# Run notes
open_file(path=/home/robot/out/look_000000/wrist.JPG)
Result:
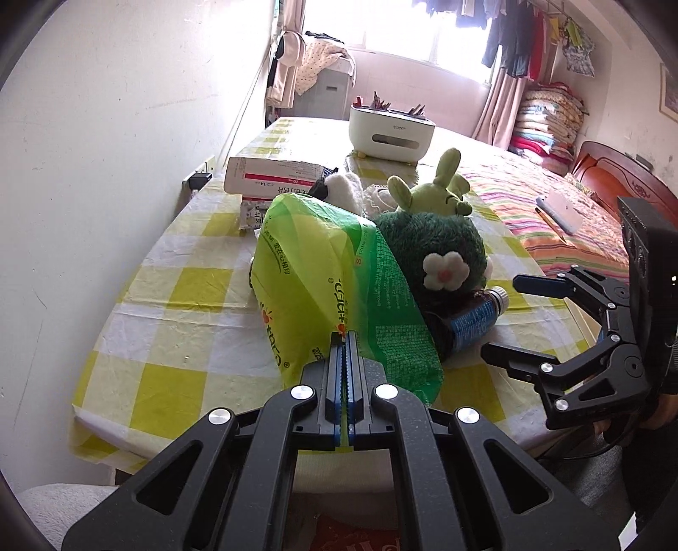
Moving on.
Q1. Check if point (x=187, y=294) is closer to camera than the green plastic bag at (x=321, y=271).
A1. No

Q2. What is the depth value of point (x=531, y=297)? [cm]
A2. 27.1 centimetres

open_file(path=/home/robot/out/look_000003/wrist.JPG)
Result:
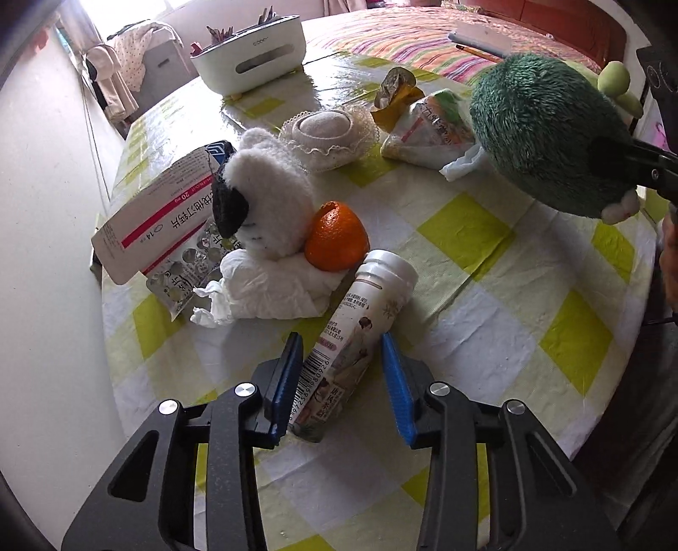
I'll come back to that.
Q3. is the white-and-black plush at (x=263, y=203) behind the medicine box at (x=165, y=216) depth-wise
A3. No

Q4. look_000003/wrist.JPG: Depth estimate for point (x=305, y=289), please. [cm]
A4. 14.0 centimetres

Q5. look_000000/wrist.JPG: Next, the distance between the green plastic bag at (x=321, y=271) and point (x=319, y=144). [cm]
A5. 61.1 centimetres

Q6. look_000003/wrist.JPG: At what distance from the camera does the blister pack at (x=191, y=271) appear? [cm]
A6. 17.6 centimetres

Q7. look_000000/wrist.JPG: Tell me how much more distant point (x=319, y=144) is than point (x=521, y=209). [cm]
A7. 10.9 centimetres

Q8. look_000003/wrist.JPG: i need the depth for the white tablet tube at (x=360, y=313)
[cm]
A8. 12.0 centimetres

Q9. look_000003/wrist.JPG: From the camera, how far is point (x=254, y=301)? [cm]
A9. 13.8 centimetres

